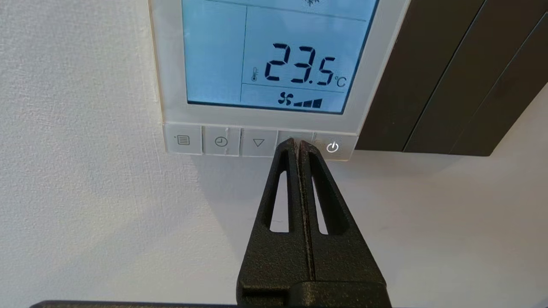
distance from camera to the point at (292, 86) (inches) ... 4.2
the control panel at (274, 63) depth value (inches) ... 3.9
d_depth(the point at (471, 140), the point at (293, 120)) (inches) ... 1.1
